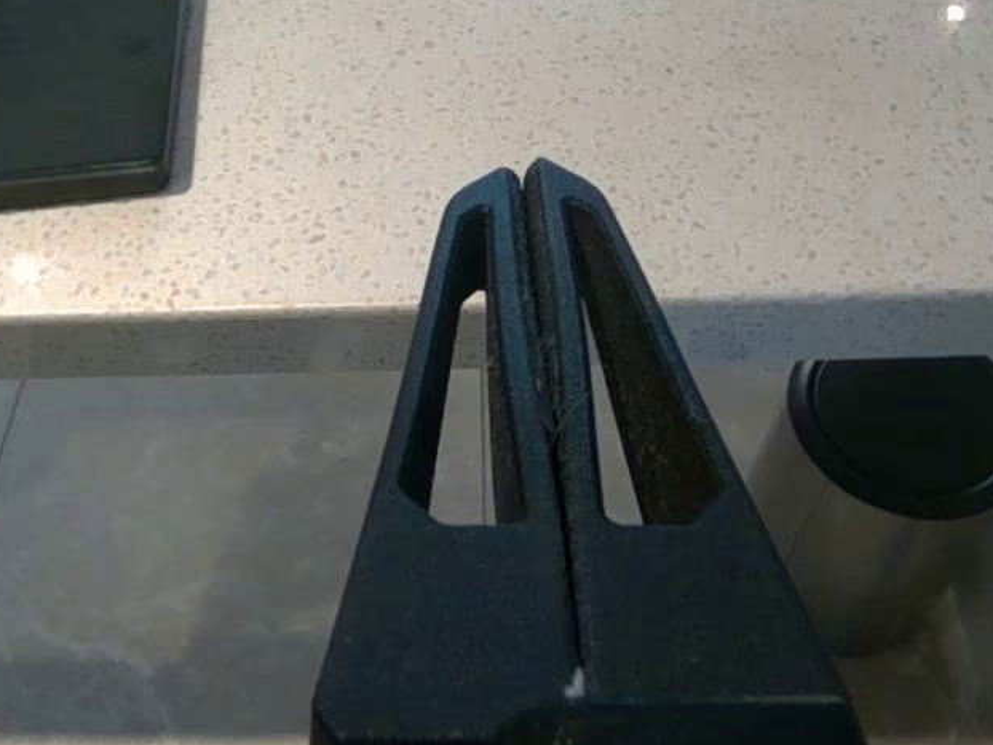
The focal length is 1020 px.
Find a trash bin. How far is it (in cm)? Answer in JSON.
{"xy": [894, 455], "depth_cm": 79.0}
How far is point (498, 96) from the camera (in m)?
0.376
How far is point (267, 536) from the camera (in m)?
1.073
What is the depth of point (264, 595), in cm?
103.2
